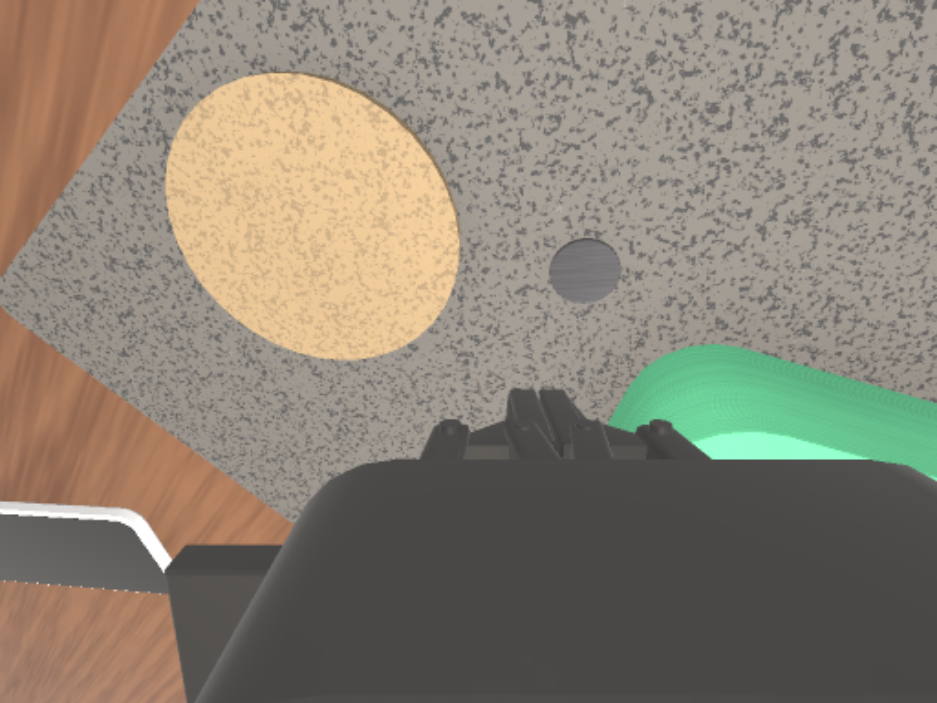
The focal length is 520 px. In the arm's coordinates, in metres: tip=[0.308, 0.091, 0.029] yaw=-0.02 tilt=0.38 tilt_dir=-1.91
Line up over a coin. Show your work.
Coin: pixel (584, 270)
Spot straight below the gripper: (538, 313)
Offset right in the picture: about 0.014 m
Offset up in the picture: about 0.018 m
Picture right, in the arm's axes = (cos(yaw), sin(yaw)) = (cos(-0.02), sin(-0.02)) = (1.000, -0.020)
Picture up, in the arm's axes = (-sin(yaw), cos(yaw)) = (0.020, 1.000)
Move = offset right * picture right + offset up * picture up = 0.014 * (1.000, -0.020) + 0.018 * (0.020, 1.000) = (0.014, 0.018) m
Target = tip + move = (0.308, 0.091) + (0.014, 0.018) = (0.322, 0.109) m
Length of the move = sqrt(0.014^2 + 0.018^2) = 0.023 m
Already lined up (within 0.02 m)? 0.023 >= 0.02, so no
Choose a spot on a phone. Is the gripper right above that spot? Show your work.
Phone: pixel (81, 548)
Spot straight below the gripper: (538, 313)
Offset right in the picture: about -0.249 m
Offset up in the picture: about -0.172 m
Picture right, in the arm's axes = (cos(yaw), sin(yaw)) = (cos(-0.02), sin(-0.02)) = (1.000, -0.020)
Picture up, in the arm's axes = (-sin(yaw), cos(yaw)) = (0.020, 1.000)
Move = offset right * picture right + offset up * picture up = -0.249 * (1.000, -0.020) + (-0.172) * (0.020, 1.000) = (-0.252, -0.167) m
Target = tip + move = (0.308, 0.091) + (-0.252, -0.167) = (0.056, -0.076) m
Length of the move = sqrt((-0.252)^2 + (-0.167)^2) = 0.302 m
Lined up (within 0.02 m)? 0.302 >= 0.02, so no
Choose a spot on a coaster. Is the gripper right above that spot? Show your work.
Coaster: pixel (313, 215)
Spot straight below the gripper: (538, 313)
Offset right in the picture: about -0.074 m
Offset up in the picture: about 0.034 m
Picture right, in the arm's axes = (cos(yaw), sin(yaw)) = (cos(-0.02), sin(-0.02)) = (1.000, -0.020)
Picture up, in the arm's axes = (-sin(yaw), cos(yaw)) = (0.020, 1.000)
Move = offset right * picture right + offset up * picture up = -0.074 * (1.000, -0.020) + 0.034 * (0.020, 1.000) = (-0.073, 0.035) m
Target = tip + move = (0.308, 0.091) + (-0.073, 0.035) = (0.235, 0.126) m
Length of the move = sqrt((-0.073)^2 + 0.035^2) = 0.081 m
Lined up (within 0.02 m)? 0.081 >= 0.02, so no
